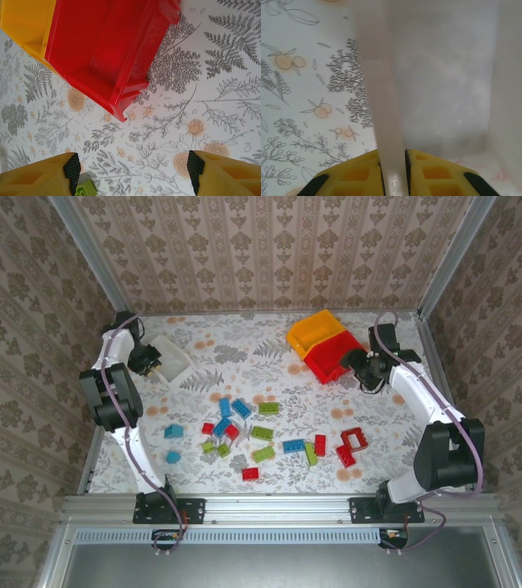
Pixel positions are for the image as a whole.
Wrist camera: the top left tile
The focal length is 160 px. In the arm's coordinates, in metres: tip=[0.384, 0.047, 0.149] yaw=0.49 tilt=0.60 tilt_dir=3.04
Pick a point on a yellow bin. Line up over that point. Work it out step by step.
Yellow bin: pixel (20, 20)
Going straight down, the gripper lands at: (182, 113)
Gap right in the picture ≈ -0.242 m
Gap up in the picture ≈ 0.143 m
Picture right, in the arm's axes = (cos(yaw), sin(yaw)) = (cos(0.49), sin(0.49)) = (0.882, 0.471)
Picture up, in the arm's axes = (-sin(yaw), cos(yaw)) = (-0.471, 0.882)
Move = gap right × picture right + gap up × picture up = -0.242 × (0.882, 0.471) + 0.143 × (-0.471, 0.882) = (-0.281, 0.012) m
Goal = tip + move = (0.384, 0.047) + (-0.281, 0.012) = (0.103, 0.059) m
Length of the move = √((-0.281)² + 0.012²) = 0.281 m
Lined up before the move (within 0.02 m)? 0.281 ≥ 0.02, so no
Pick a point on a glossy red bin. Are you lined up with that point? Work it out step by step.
Glossy red bin: pixel (102, 45)
Going straight down, the gripper lands at: (182, 113)
Gap right in the picture ≈ -0.124 m
Gap up in the picture ≈ 0.100 m
Picture right, in the arm's axes = (cos(yaw), sin(yaw)) = (cos(0.49), sin(0.49)) = (0.882, 0.471)
Picture up, in the arm's axes = (-sin(yaw), cos(yaw)) = (-0.471, 0.882)
Move = gap right × picture right + gap up × picture up = -0.124 × (0.882, 0.471) + 0.100 × (-0.471, 0.882) = (-0.156, 0.030) m
Goal = tip + move = (0.384, 0.047) + (-0.156, 0.030) = (0.228, 0.077) m
Length of the move = √((-0.156)² + 0.030²) = 0.159 m
Lined up (within 0.02 m)? 0.159 ≥ 0.02, so no
